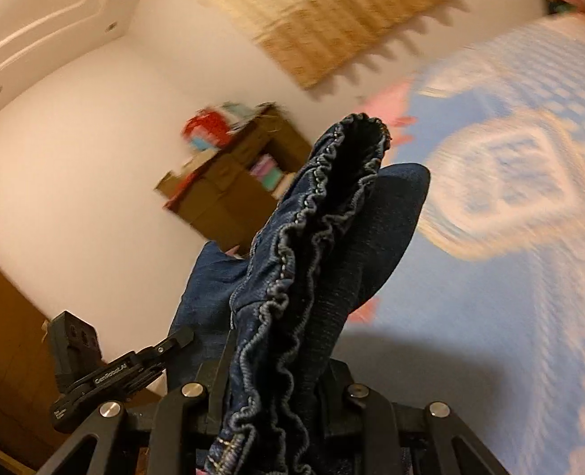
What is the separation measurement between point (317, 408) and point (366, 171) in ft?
0.278

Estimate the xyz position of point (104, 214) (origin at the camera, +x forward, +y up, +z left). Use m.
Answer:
(1.575, 0.194, 1.295)

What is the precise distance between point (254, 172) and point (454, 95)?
59.29 inches

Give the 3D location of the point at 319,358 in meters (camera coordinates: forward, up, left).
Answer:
(0.081, -0.038, -0.009)

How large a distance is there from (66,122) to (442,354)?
251.2cm

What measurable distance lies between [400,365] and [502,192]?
270 mm

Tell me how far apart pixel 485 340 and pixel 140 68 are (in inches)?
117.53

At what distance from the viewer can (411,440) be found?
5.8cm

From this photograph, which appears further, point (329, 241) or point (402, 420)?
point (329, 241)

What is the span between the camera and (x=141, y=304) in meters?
1.600

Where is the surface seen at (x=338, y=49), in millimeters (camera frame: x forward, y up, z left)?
(1604, 1345, -351)

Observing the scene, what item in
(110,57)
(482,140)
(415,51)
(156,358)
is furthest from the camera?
(110,57)

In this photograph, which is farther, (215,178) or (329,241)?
(215,178)

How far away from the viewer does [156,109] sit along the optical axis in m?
2.012

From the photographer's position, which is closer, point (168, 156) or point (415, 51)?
point (415, 51)

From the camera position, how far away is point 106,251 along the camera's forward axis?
1.533 meters

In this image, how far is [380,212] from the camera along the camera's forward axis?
11.0 centimetres

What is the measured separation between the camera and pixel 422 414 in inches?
2.49

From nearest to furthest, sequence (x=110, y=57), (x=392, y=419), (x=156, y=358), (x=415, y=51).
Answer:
(x=392, y=419) → (x=156, y=358) → (x=415, y=51) → (x=110, y=57)

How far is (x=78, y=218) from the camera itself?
1.444 metres

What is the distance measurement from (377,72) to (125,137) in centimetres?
198.3

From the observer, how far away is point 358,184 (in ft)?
0.322

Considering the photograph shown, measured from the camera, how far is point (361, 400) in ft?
0.227
